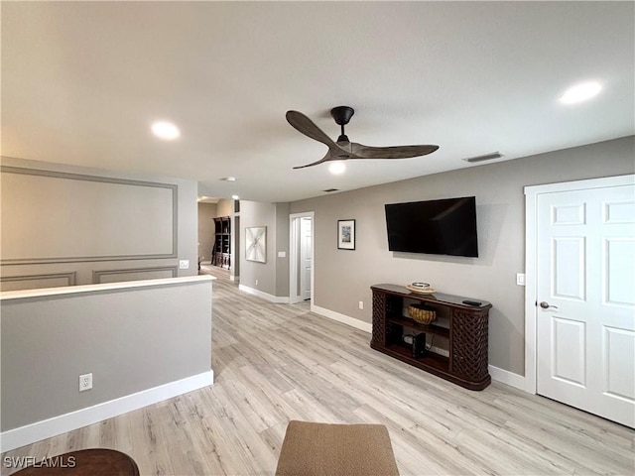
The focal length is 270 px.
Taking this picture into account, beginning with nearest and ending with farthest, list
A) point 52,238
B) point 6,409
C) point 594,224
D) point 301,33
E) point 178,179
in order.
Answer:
point 301,33 < point 6,409 < point 594,224 < point 52,238 < point 178,179

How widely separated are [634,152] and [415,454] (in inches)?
113

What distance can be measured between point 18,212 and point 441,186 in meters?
4.60

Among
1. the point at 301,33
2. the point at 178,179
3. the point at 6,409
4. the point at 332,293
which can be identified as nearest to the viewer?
the point at 301,33

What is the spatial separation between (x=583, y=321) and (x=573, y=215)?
37.0 inches

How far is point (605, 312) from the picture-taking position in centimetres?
227

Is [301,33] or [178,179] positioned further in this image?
[178,179]

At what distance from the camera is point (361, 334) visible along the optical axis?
422 cm

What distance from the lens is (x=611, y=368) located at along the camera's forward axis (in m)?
2.25

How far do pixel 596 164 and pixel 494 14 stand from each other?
2207 millimetres

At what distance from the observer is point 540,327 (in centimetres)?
261

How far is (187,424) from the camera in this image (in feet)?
7.13

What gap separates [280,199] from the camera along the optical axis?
5703mm

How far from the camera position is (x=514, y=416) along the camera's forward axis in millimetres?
2311

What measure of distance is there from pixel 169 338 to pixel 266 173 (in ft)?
6.74

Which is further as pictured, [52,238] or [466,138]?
[52,238]

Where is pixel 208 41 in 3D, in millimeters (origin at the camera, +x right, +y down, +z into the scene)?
(-442, -800, 1099)

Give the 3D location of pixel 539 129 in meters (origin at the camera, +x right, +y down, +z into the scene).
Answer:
(1.66, -0.81, 2.02)

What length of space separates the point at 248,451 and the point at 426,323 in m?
2.23

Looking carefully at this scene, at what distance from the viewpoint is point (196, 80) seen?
138 cm

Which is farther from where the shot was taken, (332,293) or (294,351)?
(332,293)

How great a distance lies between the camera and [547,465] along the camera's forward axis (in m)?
1.82

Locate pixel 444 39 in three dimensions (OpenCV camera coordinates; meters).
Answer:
(0.51, -0.81, 1.10)
